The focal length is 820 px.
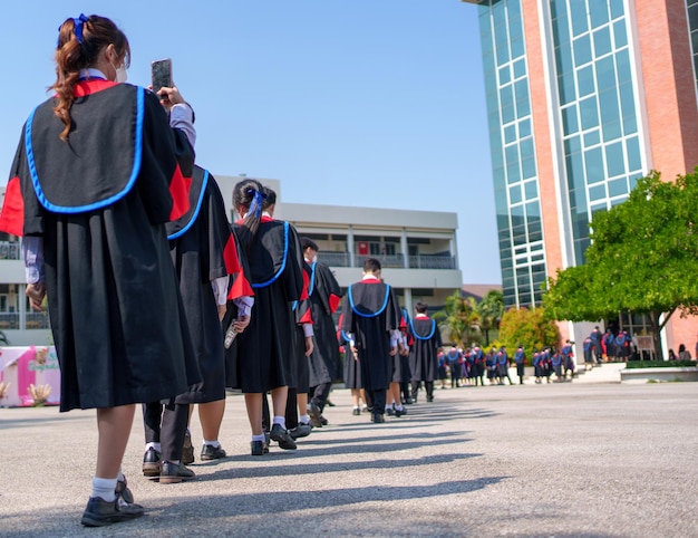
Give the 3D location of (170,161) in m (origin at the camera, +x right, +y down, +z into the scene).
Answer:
(-0.81, -0.48, 3.68)

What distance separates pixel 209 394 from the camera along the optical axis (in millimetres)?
4980

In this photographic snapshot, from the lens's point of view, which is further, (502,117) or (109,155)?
(502,117)

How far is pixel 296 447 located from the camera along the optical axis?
258 inches

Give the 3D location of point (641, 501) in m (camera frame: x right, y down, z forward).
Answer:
(1.21, 0.96, 3.38)

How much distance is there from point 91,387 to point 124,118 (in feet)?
3.77

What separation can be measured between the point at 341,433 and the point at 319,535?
5.63 m

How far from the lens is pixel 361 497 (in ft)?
12.1

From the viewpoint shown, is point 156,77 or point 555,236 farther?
point 555,236

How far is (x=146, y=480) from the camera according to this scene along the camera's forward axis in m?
4.78

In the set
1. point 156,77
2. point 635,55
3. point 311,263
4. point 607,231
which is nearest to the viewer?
point 156,77

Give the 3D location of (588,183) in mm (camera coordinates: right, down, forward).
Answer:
(12934, -4613, 44156)

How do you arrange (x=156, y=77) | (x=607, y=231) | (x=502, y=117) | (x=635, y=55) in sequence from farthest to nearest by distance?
(x=502, y=117), (x=635, y=55), (x=607, y=231), (x=156, y=77)

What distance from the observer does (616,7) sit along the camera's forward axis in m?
42.9

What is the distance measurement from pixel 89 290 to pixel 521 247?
4667 cm

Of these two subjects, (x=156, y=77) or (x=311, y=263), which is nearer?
(x=156, y=77)

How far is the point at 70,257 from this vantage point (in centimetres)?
342

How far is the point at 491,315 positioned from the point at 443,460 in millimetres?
55288

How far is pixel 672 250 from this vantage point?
27312 mm

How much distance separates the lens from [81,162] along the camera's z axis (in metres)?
3.50

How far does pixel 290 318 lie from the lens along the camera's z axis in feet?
22.2

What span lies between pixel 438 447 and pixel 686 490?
2.64 metres

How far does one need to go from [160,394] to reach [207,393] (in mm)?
1651
